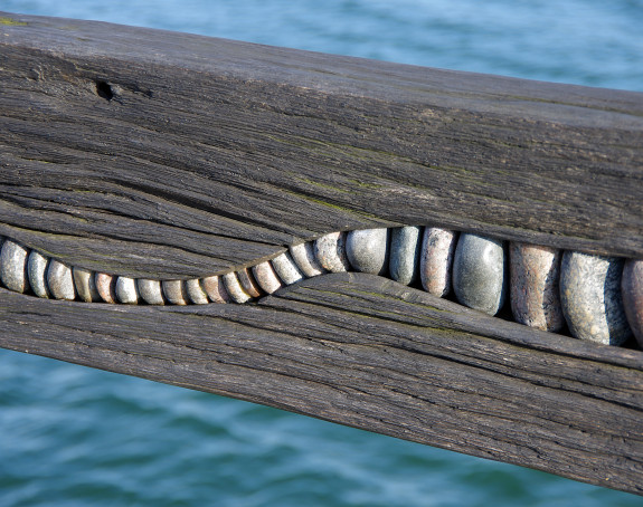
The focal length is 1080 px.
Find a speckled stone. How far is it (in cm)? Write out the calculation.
Position in the image: (594, 297)
Opposite edges: (579, 252), (608, 344)
Size in pixels = √((608 - 579)² + (344 - 252)²) = 96 px
Real size ≈ 7.2 cm
Distance from the camera = focal length × real size / size in pixels = 1080 × 7.2 / 96 = 81.0 cm
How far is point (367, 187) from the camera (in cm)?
84.0
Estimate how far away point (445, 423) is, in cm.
89.1
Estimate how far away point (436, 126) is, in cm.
81.0
